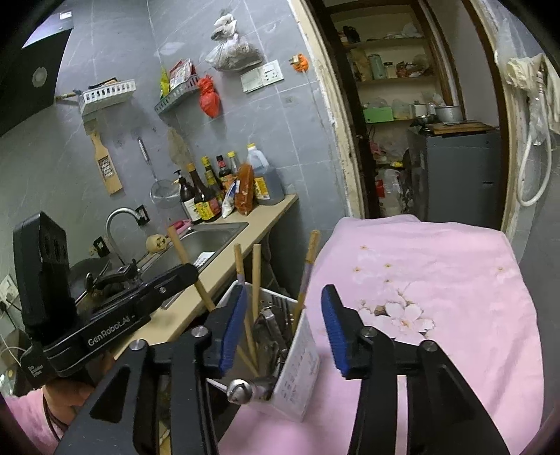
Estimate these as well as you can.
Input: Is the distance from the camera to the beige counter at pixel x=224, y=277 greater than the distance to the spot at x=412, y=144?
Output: no
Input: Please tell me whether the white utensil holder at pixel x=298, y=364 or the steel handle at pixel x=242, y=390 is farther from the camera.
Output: the white utensil holder
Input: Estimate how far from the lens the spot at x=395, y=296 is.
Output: 32.9 centimetres
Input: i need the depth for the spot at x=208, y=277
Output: 54.6 centimetres
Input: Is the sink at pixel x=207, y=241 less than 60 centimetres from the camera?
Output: no
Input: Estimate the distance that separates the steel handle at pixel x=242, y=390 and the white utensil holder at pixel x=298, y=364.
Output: 9.7 centimetres
